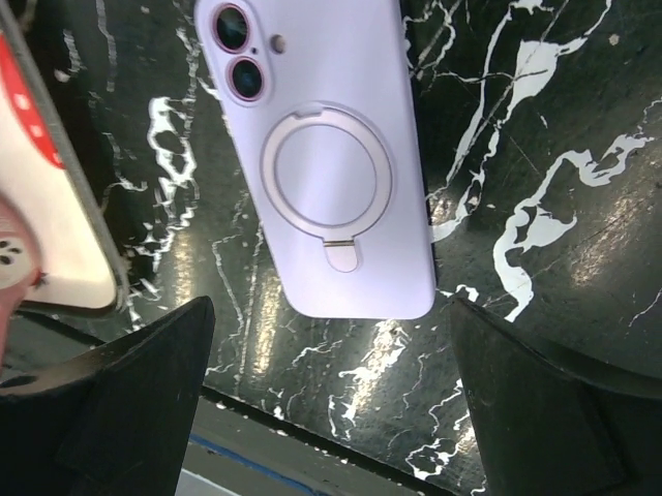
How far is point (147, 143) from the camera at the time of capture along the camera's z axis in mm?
200

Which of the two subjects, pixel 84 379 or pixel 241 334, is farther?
pixel 241 334

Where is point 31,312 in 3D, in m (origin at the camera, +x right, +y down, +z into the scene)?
(-0.242, 0.048, 0.319)

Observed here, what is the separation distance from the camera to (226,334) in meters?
0.26

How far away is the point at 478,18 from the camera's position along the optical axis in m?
0.13

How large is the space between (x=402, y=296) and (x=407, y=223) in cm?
3.7

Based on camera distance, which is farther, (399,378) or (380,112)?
(399,378)

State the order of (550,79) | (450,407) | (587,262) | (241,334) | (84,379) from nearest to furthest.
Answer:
1. (84,379)
2. (550,79)
3. (587,262)
4. (450,407)
5. (241,334)

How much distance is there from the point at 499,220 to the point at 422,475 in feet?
0.65

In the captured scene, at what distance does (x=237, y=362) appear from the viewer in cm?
26.9

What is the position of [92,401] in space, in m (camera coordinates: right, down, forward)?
(-0.045, 0.028, 0.074)

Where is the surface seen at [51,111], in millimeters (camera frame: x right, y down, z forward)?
(-135, -67, 190)

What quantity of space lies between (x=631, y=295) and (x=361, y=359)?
0.438ft

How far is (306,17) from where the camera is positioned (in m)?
0.14

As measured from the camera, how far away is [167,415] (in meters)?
0.11

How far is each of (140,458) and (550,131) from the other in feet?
0.53

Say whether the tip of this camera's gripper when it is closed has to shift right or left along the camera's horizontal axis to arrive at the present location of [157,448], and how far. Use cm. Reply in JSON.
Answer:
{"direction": "left", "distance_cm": 4.3}

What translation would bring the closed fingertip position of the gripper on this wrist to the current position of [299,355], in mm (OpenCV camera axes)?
(-20, 44, 98)

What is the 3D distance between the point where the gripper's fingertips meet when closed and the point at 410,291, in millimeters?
50

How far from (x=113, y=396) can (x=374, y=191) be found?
0.12 meters

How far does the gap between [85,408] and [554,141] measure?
0.16 m

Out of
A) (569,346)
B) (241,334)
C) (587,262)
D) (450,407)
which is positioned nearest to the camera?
(587,262)

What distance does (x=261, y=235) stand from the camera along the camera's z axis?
0.681ft

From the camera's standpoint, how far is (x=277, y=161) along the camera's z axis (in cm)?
17.0

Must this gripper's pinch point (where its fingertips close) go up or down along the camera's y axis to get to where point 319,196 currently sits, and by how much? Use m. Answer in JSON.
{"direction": "up", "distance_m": 0.043}

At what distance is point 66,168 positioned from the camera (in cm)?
20.3

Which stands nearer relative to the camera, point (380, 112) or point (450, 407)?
point (380, 112)
